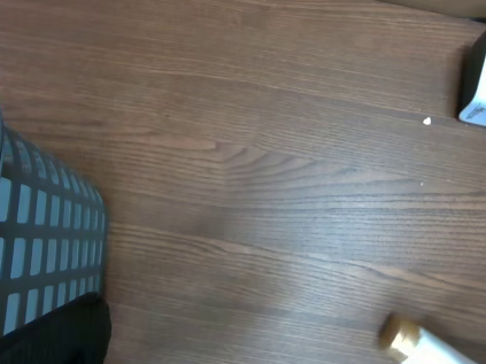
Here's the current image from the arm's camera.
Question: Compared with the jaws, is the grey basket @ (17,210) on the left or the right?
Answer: Left

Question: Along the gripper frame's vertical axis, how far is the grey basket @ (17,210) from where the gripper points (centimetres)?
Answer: 5.0cm down

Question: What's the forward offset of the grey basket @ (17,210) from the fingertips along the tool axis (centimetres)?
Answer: ~13.7cm

